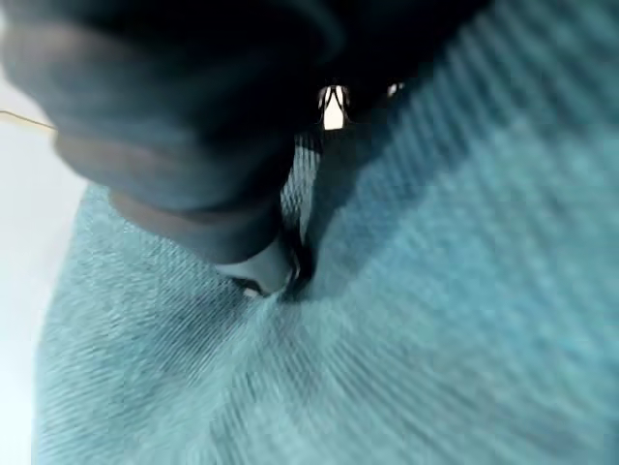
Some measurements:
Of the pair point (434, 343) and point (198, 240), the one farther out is point (198, 240).
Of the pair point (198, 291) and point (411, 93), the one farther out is point (198, 291).
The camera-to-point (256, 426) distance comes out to 9.5 cm.
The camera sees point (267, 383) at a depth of 9.9 cm.
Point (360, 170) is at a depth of 7.9 cm.
